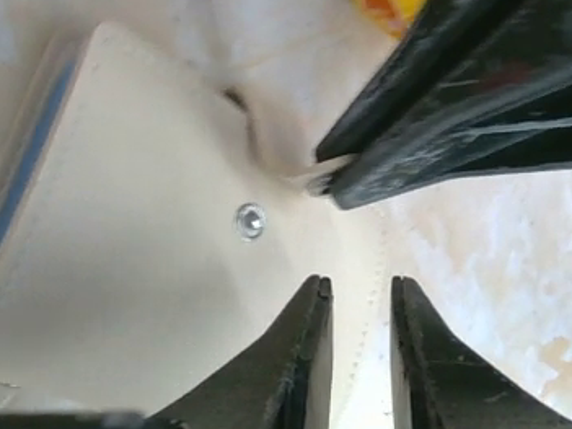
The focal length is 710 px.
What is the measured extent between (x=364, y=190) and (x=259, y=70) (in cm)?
5.9

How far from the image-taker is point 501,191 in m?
0.28

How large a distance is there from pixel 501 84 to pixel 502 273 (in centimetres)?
17.8

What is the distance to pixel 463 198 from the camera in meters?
0.27

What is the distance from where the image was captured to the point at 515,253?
0.29 m

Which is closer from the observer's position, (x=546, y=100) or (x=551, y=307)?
(x=546, y=100)

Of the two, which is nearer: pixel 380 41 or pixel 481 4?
pixel 481 4

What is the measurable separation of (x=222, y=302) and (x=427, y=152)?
6.0cm

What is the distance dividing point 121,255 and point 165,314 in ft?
0.06

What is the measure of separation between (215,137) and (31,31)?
1.79 inches

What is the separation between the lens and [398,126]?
14.3 centimetres

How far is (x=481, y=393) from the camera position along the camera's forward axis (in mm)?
84

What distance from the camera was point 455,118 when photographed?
0.438ft

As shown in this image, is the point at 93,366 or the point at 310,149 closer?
the point at 93,366

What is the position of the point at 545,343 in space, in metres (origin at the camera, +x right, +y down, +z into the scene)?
(0.118, 0.059, 0.310)

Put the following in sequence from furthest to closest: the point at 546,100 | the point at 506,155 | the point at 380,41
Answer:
1. the point at 380,41
2. the point at 506,155
3. the point at 546,100

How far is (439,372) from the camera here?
9.1cm

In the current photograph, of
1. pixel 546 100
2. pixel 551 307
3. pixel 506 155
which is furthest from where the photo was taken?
pixel 551 307

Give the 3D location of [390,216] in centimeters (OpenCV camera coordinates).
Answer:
(3.6, 0.0, 23.8)

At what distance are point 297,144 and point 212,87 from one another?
4.1 centimetres

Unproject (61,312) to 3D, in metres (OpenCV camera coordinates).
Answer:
(-0.044, 0.019, 0.144)

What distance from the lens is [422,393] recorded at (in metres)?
0.09

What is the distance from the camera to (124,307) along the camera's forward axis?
0.15 metres
